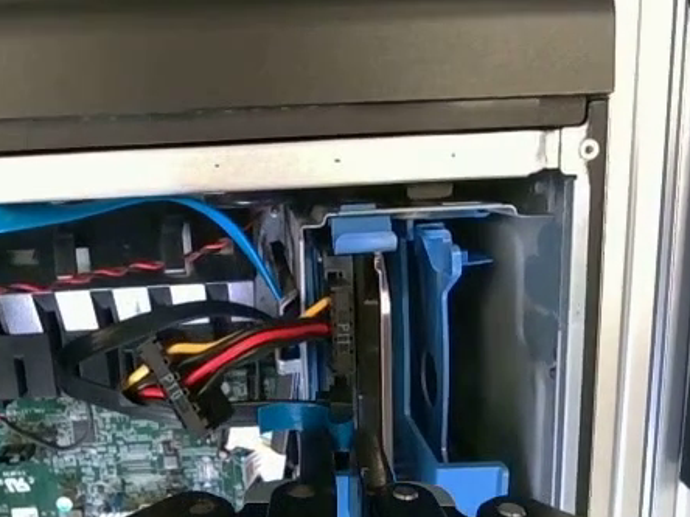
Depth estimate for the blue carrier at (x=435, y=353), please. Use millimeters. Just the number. 206
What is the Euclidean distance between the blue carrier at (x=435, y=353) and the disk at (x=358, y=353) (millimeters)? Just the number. 42
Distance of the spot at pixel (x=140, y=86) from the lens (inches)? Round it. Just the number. 5
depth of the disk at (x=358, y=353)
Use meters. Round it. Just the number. 0.17
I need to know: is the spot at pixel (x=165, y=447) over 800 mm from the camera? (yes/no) no
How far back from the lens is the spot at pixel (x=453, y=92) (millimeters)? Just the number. 146
